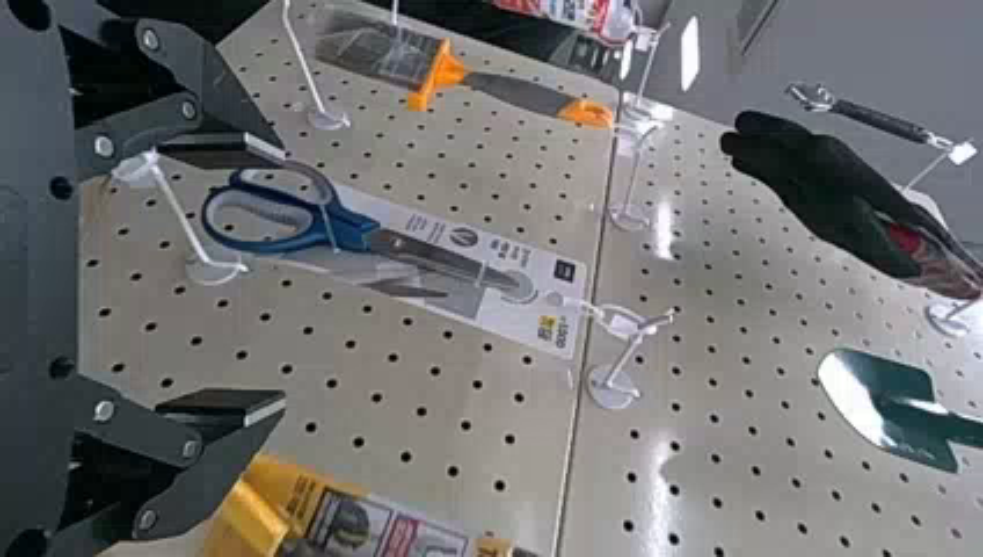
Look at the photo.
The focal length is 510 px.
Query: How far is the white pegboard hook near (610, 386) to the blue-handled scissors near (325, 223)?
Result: Approx. 21.3 centimetres
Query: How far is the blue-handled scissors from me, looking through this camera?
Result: Approx. 26.6 centimetres
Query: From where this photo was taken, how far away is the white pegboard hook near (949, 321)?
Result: Approx. 46.1 centimetres
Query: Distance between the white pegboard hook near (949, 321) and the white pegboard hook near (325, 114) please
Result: Approx. 59.8 centimetres
